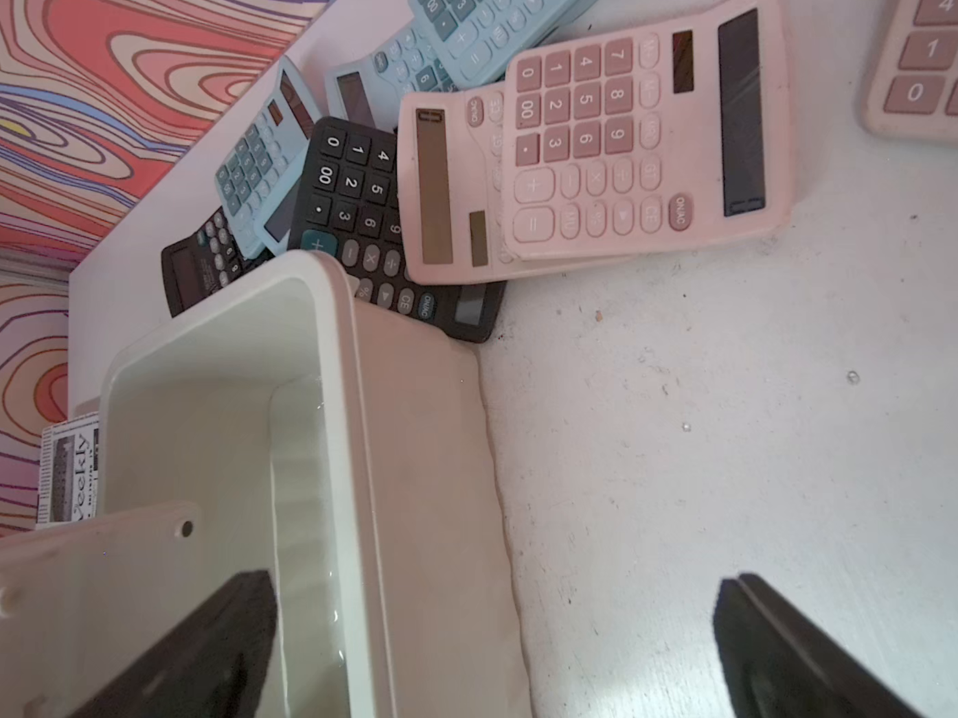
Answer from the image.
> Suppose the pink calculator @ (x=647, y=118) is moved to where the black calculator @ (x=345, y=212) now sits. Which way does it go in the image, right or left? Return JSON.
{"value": "left"}
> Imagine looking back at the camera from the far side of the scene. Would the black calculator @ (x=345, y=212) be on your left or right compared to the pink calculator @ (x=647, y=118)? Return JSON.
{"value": "right"}
